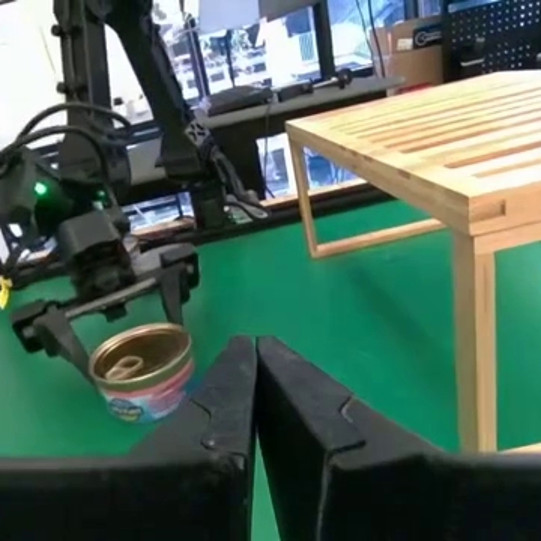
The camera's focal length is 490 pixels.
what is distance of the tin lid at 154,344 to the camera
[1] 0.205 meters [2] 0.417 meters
[2]
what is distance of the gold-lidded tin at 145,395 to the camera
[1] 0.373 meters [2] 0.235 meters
[1]
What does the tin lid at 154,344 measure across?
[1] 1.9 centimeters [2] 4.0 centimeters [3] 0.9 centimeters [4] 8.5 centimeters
[4]
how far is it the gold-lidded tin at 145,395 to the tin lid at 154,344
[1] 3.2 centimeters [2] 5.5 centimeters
[2]
